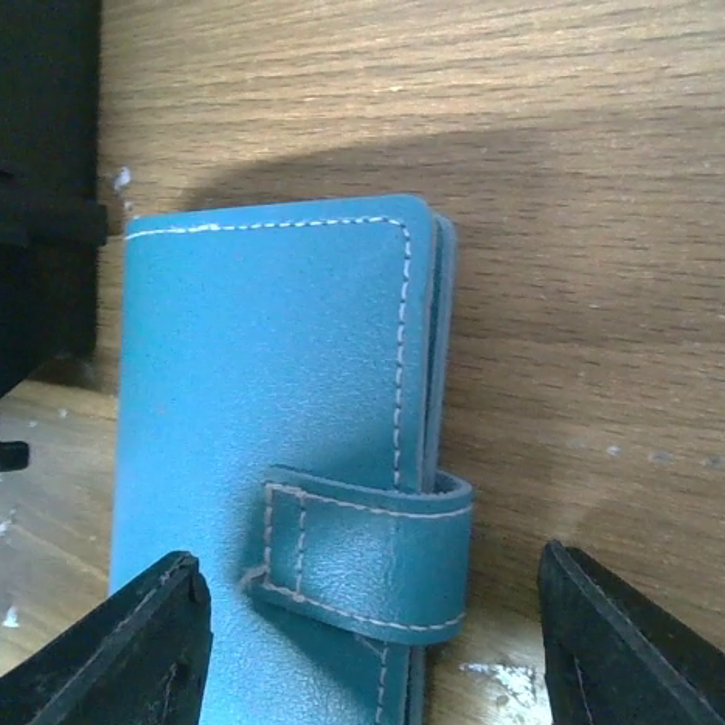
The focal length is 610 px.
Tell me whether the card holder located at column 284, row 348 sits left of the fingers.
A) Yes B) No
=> A
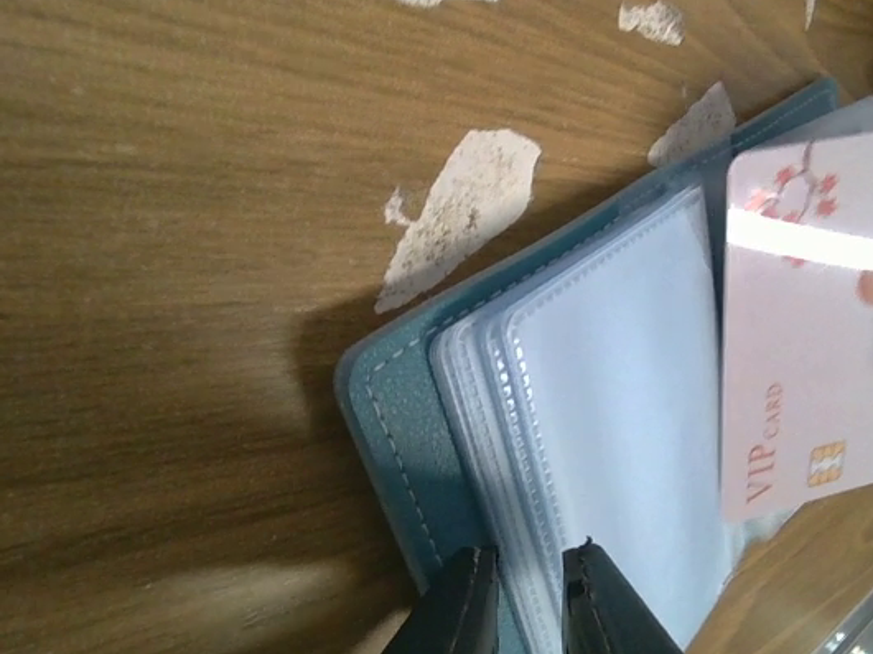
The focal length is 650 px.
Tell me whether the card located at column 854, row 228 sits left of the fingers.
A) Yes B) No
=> B
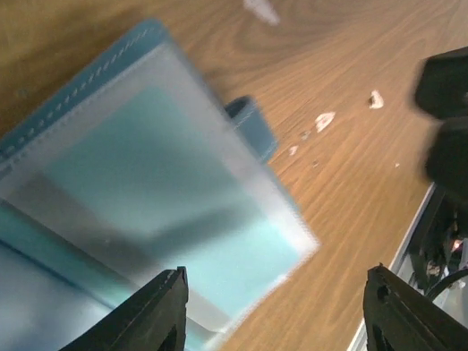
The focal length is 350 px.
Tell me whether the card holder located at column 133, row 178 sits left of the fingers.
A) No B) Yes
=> B
